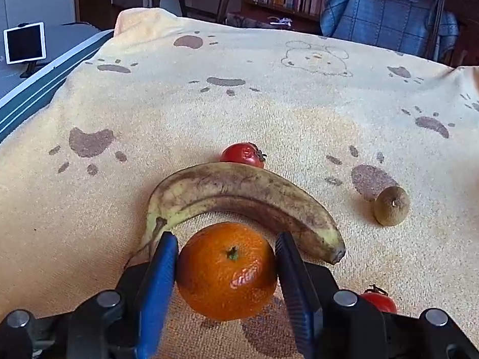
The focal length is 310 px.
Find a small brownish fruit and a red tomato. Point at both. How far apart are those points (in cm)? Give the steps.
Small brownish fruit: at (391, 206), depth ≈ 18.5 cm
Red tomato: at (242, 153), depth ≈ 21.0 cm
Offset in the image plane ≈ 10.5 cm
Depth offset = 21.0 − 18.5 = 2.5 cm
Total distance = √(offset in the image plane² + depth offset²) = √(10.5² + 2.5²) = 10.8 cm
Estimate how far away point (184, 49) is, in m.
0.414
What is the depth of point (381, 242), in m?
0.184
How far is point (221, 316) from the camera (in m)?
0.107
